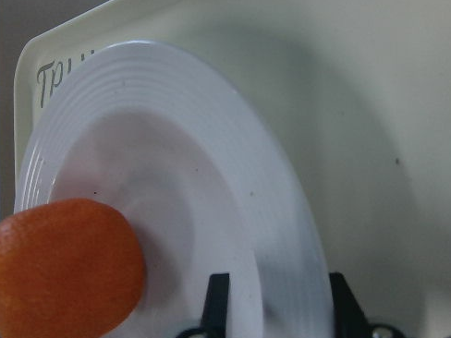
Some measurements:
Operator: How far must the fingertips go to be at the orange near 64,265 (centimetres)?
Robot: ~9.0 cm
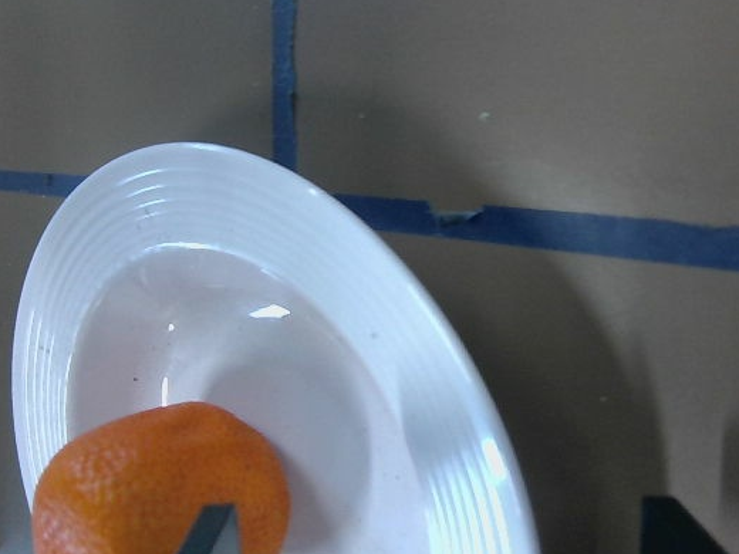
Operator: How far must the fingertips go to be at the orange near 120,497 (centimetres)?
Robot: ~8.7 cm
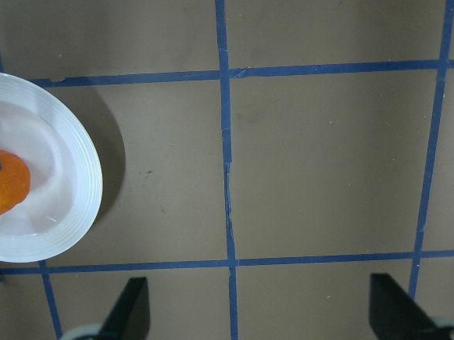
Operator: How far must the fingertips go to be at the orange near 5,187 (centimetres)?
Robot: ~32.5 cm
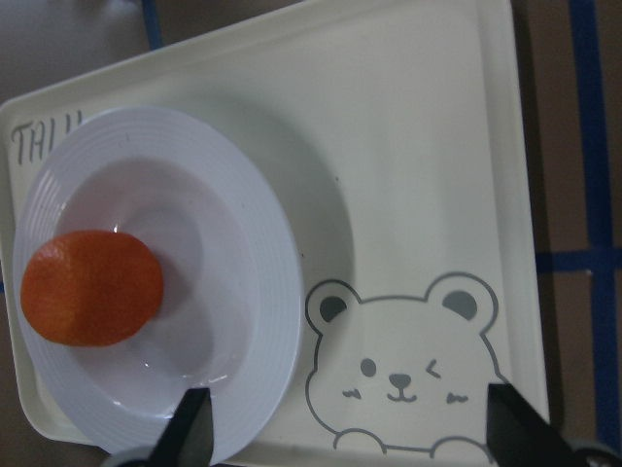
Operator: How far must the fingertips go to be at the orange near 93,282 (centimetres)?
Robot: ~16.1 cm
